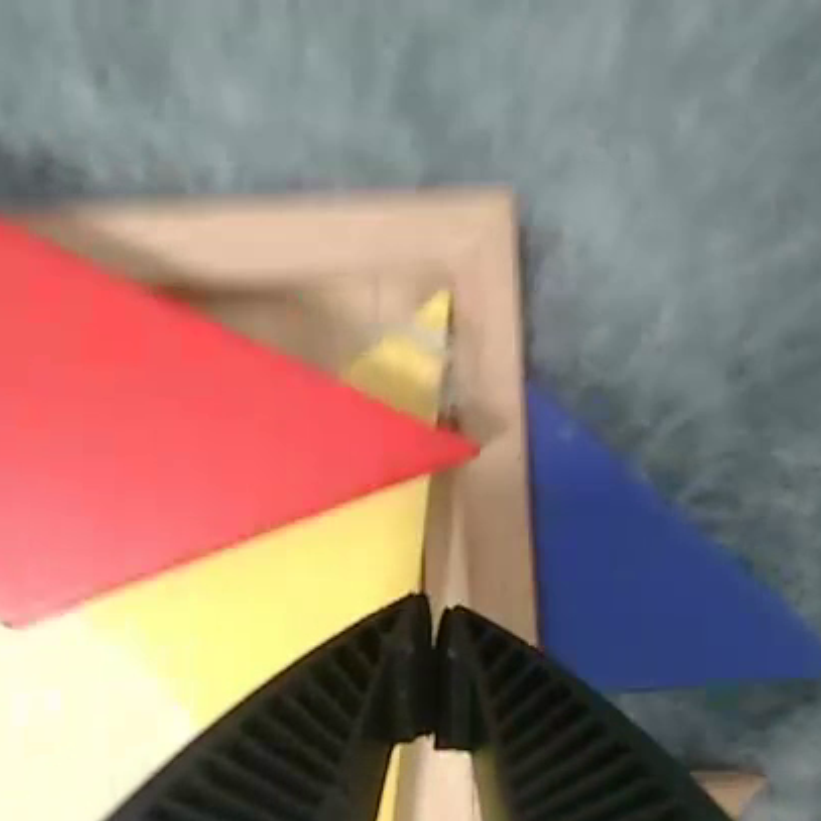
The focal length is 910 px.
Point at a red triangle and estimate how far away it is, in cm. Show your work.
Pixel: (109, 438)
Edge pixels: (2, 620), (155, 297)
Apparent size = √((155 - 2)² + (620 - 297)²) = 357 px
True size ≈ 4.7 cm
Depth = focal length × true size / apparent size = 910 × 4.7 / 357 = 12.0 cm
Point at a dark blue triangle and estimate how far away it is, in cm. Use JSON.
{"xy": [648, 606], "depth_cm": 13.9}
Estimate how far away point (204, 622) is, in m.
0.14
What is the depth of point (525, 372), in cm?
14.0
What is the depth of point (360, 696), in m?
0.10
